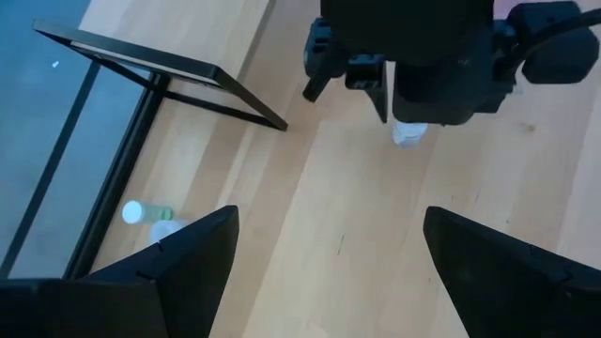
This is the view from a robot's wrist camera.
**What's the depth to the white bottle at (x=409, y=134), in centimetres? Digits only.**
31.4

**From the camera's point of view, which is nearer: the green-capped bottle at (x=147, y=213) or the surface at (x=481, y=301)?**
surface at (x=481, y=301)

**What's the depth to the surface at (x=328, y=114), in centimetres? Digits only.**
39.1

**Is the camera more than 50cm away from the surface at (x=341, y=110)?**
no

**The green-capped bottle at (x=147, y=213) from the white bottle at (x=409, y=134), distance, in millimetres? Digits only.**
317

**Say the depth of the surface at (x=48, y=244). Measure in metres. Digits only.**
1.487

